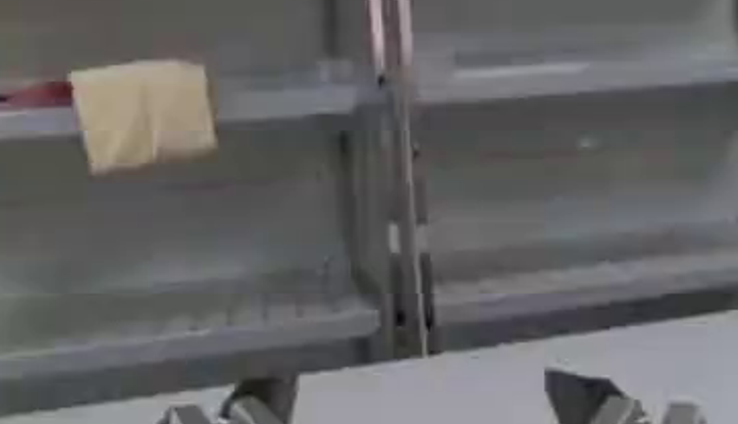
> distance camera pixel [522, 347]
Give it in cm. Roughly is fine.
63 centimetres
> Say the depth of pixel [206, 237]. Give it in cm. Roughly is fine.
141 centimetres
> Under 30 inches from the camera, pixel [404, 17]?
no
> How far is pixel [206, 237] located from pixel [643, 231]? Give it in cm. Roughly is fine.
99 centimetres
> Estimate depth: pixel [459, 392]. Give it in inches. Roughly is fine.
21 inches
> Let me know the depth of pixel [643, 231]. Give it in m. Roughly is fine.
1.56 metres
